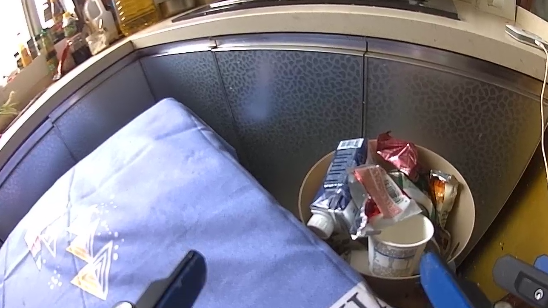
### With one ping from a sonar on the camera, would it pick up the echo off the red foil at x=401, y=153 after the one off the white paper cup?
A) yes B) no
A)

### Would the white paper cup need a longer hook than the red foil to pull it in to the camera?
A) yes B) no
B)

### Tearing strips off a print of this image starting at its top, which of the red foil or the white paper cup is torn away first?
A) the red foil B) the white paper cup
A)

